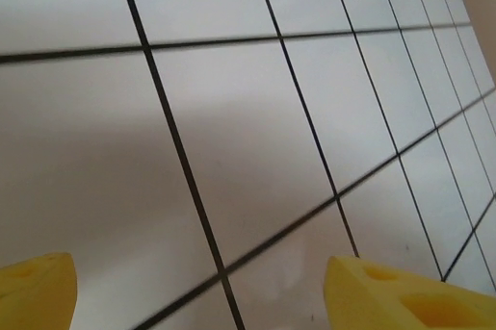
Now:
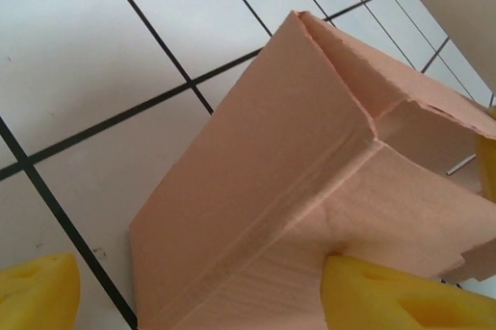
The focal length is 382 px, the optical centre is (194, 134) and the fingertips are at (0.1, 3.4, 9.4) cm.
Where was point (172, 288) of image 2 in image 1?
out of view
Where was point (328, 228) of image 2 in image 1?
out of view
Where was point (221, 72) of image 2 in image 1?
[357, 186]
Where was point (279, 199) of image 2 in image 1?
out of view
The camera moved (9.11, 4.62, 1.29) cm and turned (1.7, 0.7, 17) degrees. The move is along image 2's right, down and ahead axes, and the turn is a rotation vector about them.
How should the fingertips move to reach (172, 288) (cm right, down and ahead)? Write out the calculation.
In image 1: out of view, so can't triangulate
Depth ~ 10.7 cm
Right of the camera = (x - centre x) * depth / focal length = (172 - 194) * 10.7 / 382 = -0.6 cm
Down from the camera = (y - centre y) * depth / focal length = (288 - 134) * 10.7 / 382 = 4.3 cm
From the fingertips = (right, down, depth) - fingertips = (-0.6, 4.3, 10.7) - (0.1, 3.4, 9.4) = (-0.7, 0.9, 1.3) cm
Between the fingers? maybe
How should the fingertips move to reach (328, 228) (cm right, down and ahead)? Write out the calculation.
In image 1: out of view, so can't triangulate
Depth ~ 8.0 cm
Right of the camera = (x - centre x) * depth / focal length = (328 - 194) * 8.0 / 382 = 2.8 cm
Down from the camera = (y - centre y) * depth / focal length = (228 - 134) * 8.0 / 382 = 2.0 cm
From the fingertips = (right, down, depth) - fingertips = (2.8, 2.0, 8.0) - (0.1, 3.4, 9.4) = (2.7, -1.4, -1.4) cm
Between the fingers? no
